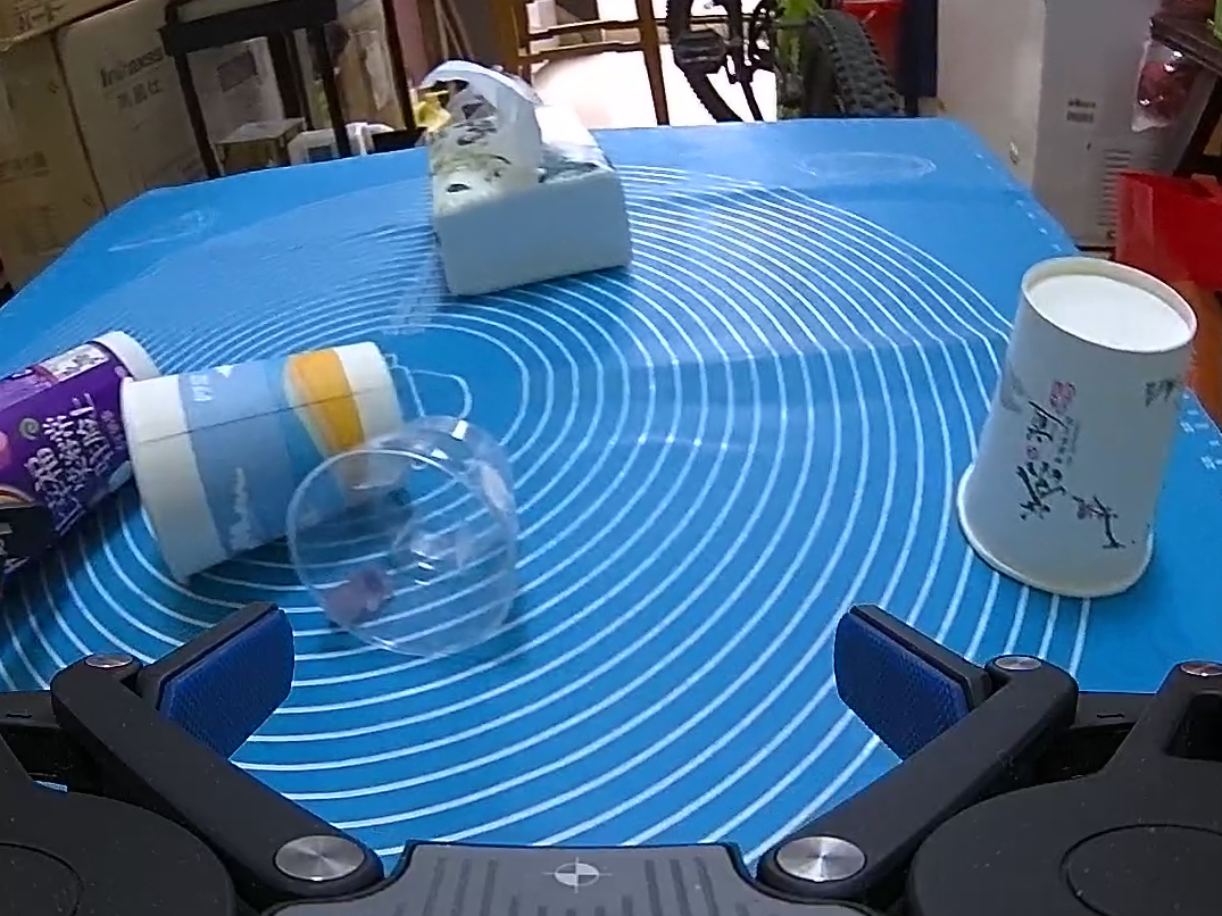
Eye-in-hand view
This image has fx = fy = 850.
Which vertical rule-of-thirds line is the white paper cup at (1080, 438) farther from: left or right? Answer in JSON.
Answer:
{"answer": "left"}
For the white paper cup at (1080, 438) to have a smaller x coordinate than the purple cup at (9, 438), which way must the x-axis increase across the image: right or left? Answer in JSON.
Answer:
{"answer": "left"}
